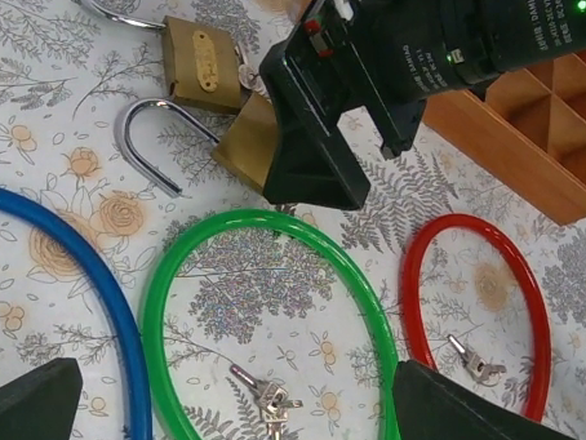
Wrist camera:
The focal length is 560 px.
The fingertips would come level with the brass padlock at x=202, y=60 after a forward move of 28.8 centimeters.
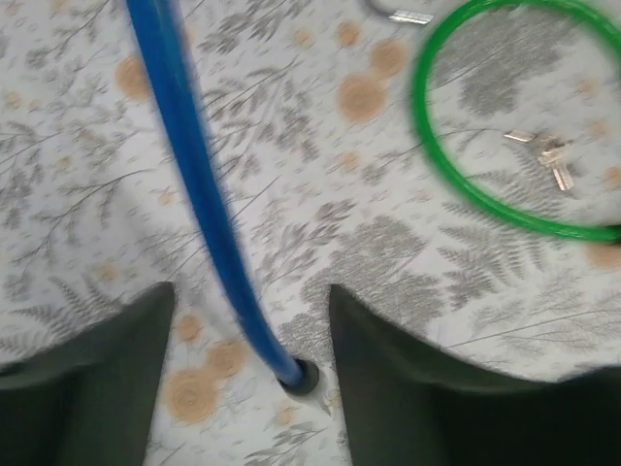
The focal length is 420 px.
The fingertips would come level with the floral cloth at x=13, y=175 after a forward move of 17.7 centimeters.
